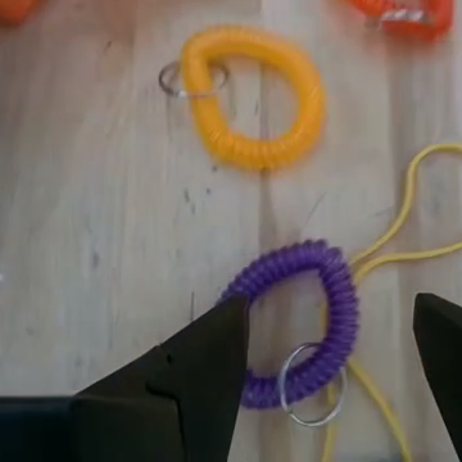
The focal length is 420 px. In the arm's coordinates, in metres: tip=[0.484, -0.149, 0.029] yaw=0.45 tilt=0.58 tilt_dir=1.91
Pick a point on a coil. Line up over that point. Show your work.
Coil: at (302, 326)
Where the gripper would land: (312, 313)
Offset right in the image ≈ -0.004 m
Offset up in the image ≈ -0.005 m
Image right, in the arm's axes = (cos(yaw), sin(yaw)) = (cos(0.45), sin(0.45)) = (0.900, 0.435)
Image up, in the arm's axes = (-sin(yaw), cos(yaw)) = (-0.435, 0.900)
Move = offset right × image right + offset up × image up = -0.004 × (0.900, 0.435) + (-0.005) × (-0.435, 0.900) = (-0.001, -0.006) m
Goal = tip + move = (0.484, -0.149) + (-0.001, -0.006) = (0.483, -0.155) m
Distance to move = √((-0.001)² + (-0.006)²) = 0.006 m
Lined up to begin with (within 0.02 m)? 0.006 < 0.02, so yes
